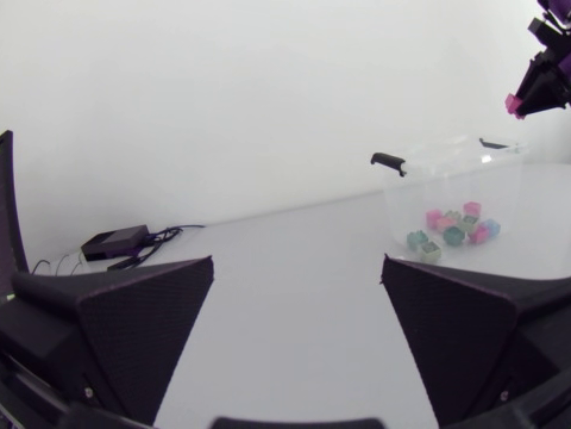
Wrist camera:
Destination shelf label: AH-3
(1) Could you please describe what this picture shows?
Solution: A robot's wrist camera looks past two dark gripper fingers at a white table with a clear plastic container of small colourful blocks, while another robot arm at the upper right holds a pink block.
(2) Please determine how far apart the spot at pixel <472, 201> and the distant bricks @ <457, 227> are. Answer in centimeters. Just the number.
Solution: 5.0
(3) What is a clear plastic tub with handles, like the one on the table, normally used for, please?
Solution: Storing or carrying things
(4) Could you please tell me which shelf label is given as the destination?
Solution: AH-3
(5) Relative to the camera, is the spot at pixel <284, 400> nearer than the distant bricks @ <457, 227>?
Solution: yes
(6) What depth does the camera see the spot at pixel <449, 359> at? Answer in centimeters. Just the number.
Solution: 5.8
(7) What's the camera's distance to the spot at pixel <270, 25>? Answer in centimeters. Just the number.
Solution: 62.6
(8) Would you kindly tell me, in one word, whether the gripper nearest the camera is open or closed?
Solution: Open
